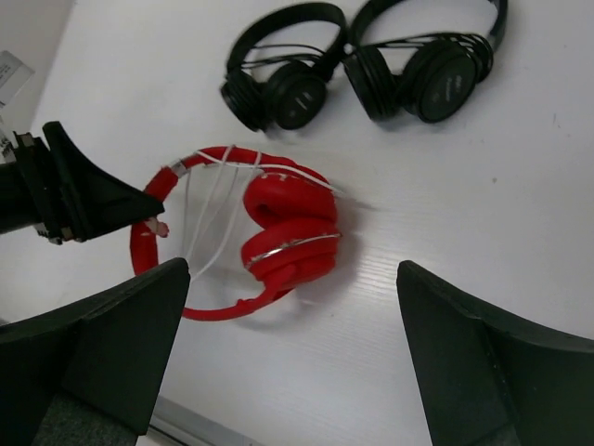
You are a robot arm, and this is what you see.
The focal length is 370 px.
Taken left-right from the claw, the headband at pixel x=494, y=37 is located 17 centimetres right.
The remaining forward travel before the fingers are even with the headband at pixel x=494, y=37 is 24 centimetres.
